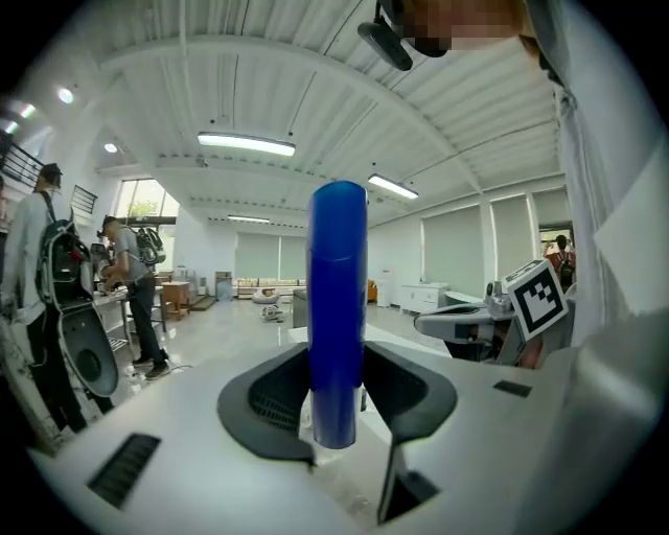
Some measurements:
Prompt: how far pixel [397, 243] from pixel [266, 291]
[meters] Tell me briefly.
Response: 4.37m

Prompt: how far pixel [231, 335] from pixel [479, 278]
[meters] Tell me briefly.
Response: 4.79m

Prompt: how far pixel [377, 291] from pixel [321, 159]
[meters] Tell me briefly.
Response: 3.80m

